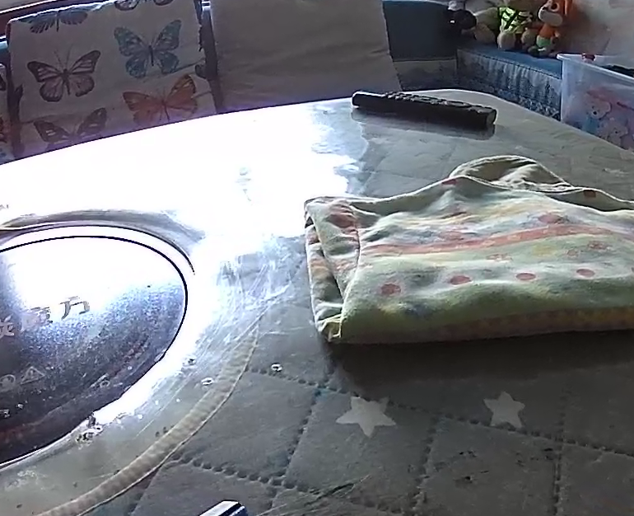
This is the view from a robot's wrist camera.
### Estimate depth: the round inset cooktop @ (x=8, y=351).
305 millimeters

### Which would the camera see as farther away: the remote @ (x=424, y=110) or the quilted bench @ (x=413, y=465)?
the remote

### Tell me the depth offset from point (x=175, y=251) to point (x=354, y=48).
1588 millimeters

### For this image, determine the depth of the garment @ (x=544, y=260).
320 millimeters

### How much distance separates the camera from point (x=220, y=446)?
238 millimeters

